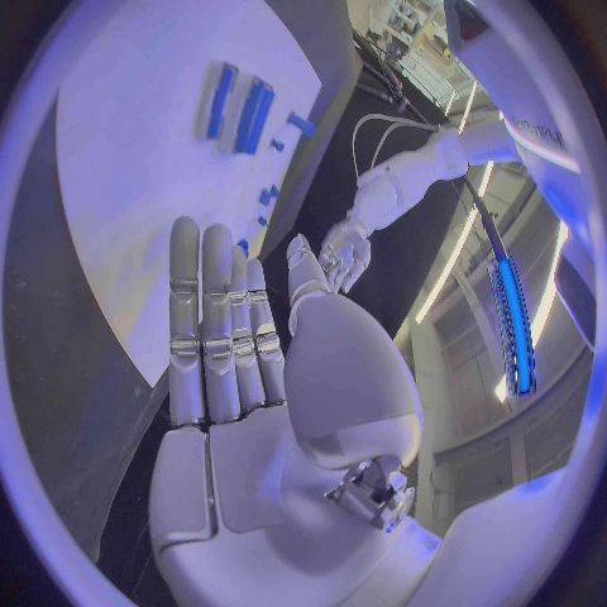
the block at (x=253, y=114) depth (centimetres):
12.1
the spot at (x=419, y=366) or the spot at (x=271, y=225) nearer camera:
spot at (x=271, y=225)
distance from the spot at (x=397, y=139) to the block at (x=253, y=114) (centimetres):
72.1
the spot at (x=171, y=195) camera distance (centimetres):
11.5
